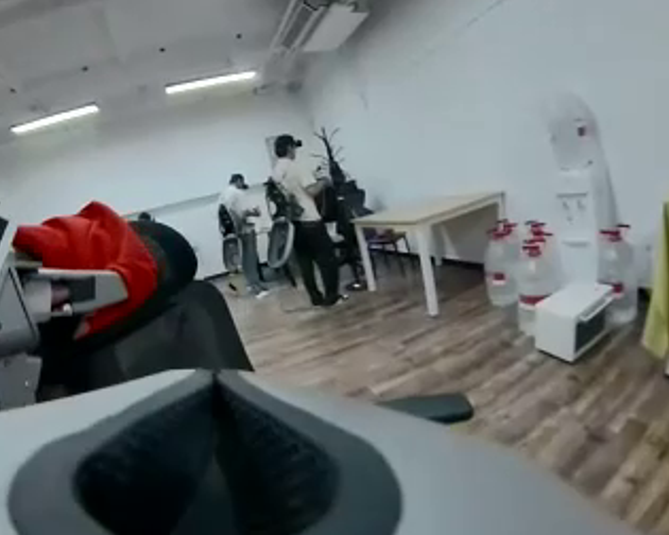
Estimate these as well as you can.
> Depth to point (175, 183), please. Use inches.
196.2 in
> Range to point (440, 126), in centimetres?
330.3 cm
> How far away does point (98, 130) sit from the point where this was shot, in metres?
4.156 m
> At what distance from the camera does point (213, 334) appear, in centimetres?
60.5 cm
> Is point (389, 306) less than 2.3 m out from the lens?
No
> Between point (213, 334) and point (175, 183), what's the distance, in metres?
5.296 m
